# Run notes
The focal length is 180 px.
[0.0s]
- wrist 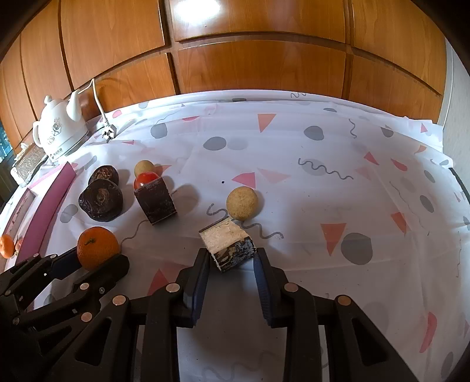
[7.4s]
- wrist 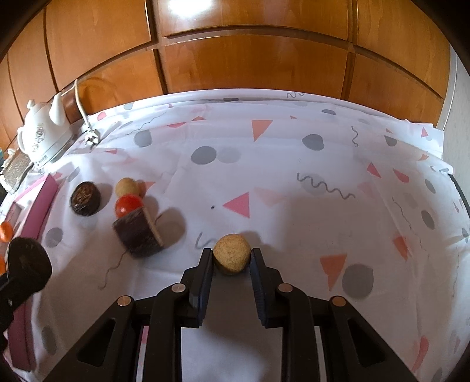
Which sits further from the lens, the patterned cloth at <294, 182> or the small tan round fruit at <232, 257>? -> The patterned cloth
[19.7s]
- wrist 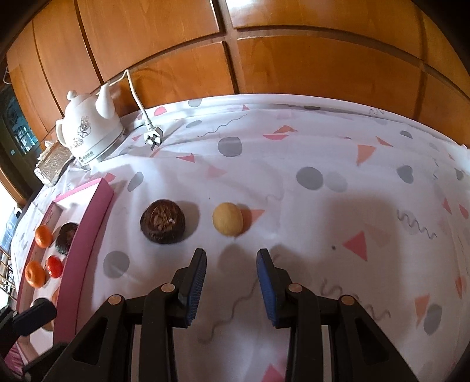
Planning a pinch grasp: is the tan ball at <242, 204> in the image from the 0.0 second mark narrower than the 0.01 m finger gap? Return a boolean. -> False
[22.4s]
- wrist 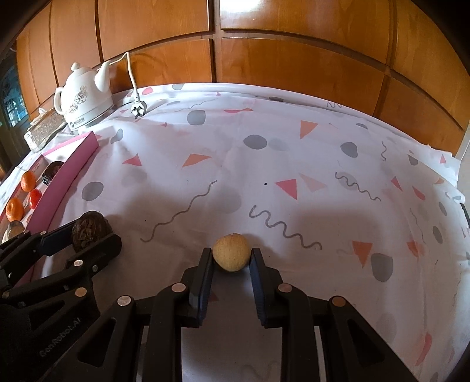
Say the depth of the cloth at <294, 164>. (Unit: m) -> 0.198 m
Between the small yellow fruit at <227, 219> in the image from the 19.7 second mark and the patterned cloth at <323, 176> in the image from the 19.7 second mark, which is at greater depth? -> The patterned cloth
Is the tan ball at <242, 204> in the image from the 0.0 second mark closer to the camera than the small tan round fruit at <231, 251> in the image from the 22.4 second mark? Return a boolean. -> False
